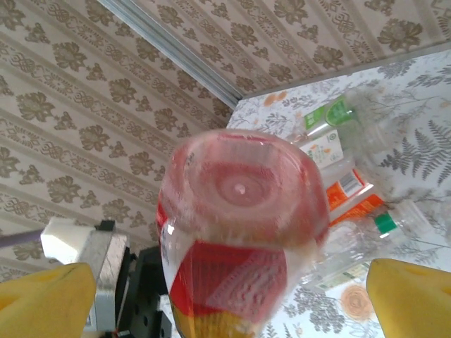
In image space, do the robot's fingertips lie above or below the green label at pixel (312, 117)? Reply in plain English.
The robot's fingertips appear below the green label at pixel (312, 117) in the photo.
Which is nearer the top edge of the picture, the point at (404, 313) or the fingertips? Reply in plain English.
The fingertips are nearer the top of the picture than the point at (404, 313).
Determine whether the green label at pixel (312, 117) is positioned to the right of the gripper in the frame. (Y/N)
Y
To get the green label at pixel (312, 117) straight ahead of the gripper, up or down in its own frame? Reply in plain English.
It's down.
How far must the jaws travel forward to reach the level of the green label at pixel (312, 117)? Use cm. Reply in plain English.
The green label at pixel (312, 117): 39.7 centimeters.
